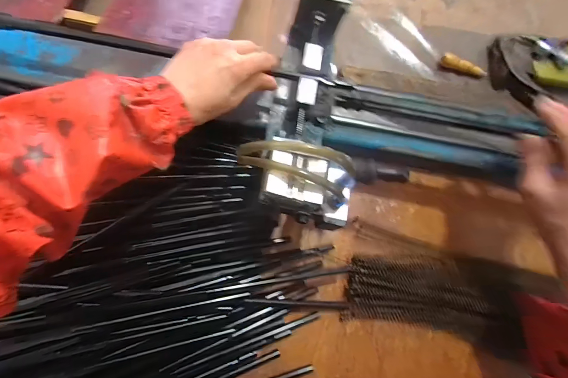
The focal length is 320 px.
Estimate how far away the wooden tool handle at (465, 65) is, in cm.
48.7
